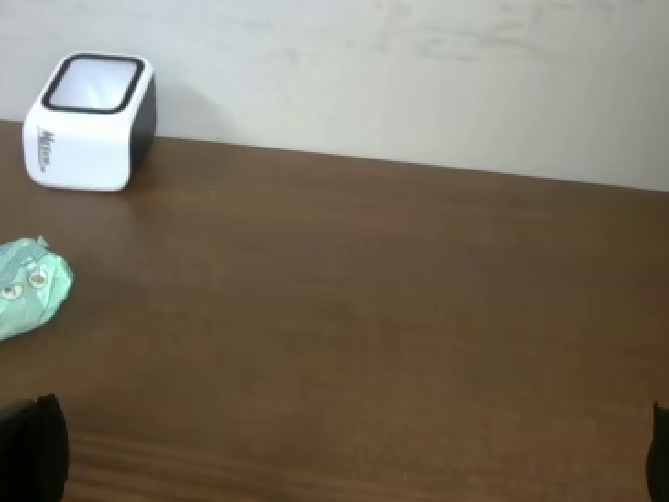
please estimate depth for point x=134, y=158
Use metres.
roughly 0.526m
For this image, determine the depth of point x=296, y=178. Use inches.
roughly 22.7in
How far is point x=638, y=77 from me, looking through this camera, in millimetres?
roughly 570mm
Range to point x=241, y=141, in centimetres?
roughly 63.8cm
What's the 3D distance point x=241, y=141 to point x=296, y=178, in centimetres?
roughly 10.0cm
